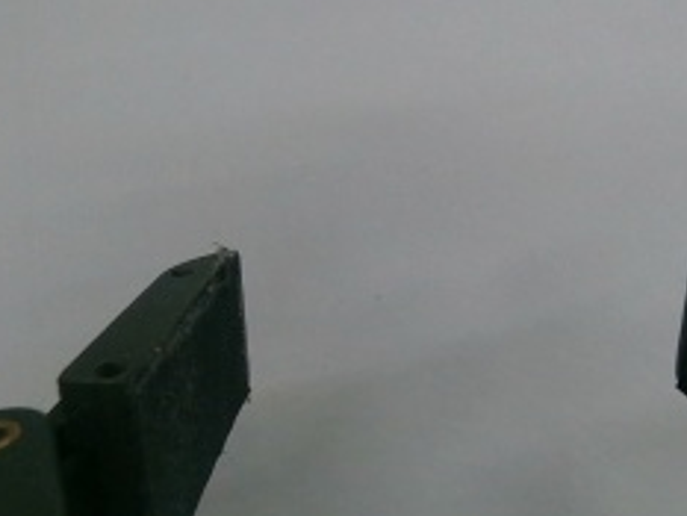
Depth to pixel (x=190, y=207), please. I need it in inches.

6.3 in

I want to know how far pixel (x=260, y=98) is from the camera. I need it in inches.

7.1 in

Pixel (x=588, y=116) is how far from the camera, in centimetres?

17.9 cm

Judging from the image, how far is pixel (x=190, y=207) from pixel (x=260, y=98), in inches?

1.6 in

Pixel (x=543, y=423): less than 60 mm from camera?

No

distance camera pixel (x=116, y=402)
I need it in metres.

0.068 m

